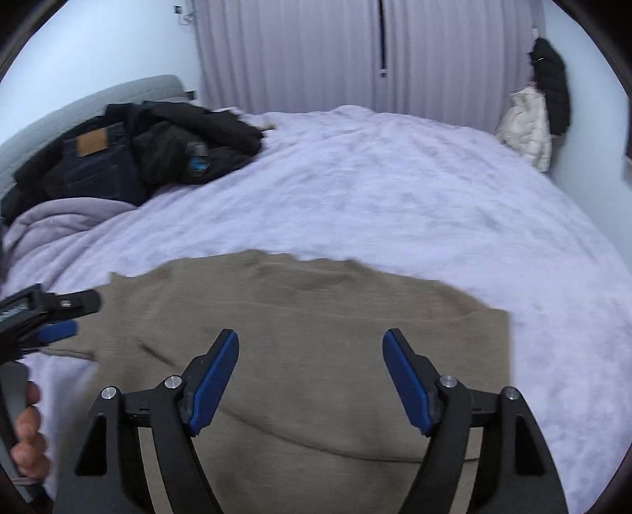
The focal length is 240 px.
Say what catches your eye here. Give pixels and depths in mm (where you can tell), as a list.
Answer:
- black jacket [189, 146]: 471 mm
- bunched lilac blanket [59, 221]
- sweater [316, 324]: 237 mm

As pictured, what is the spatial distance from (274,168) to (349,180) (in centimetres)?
19.8

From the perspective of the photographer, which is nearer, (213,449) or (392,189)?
(213,449)

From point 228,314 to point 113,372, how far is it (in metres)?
0.157

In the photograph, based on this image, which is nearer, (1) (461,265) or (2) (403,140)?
(1) (461,265)

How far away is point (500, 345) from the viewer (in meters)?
0.179

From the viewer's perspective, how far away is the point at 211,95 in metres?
1.578

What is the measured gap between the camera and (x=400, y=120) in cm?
94.0

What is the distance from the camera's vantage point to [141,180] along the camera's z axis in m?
0.494

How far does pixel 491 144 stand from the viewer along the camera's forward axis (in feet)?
2.499

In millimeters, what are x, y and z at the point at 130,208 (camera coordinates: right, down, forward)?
(-468, -161, 494)

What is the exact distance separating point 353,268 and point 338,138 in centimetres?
59.4

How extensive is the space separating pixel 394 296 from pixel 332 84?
170.2 centimetres

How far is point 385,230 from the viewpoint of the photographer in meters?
0.342

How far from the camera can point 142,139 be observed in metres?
0.422

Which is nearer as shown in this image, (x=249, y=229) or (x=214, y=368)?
(x=214, y=368)

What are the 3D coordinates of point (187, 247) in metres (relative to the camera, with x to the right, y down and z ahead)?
(-0.195, -0.036, 0.354)

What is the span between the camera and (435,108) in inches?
48.38
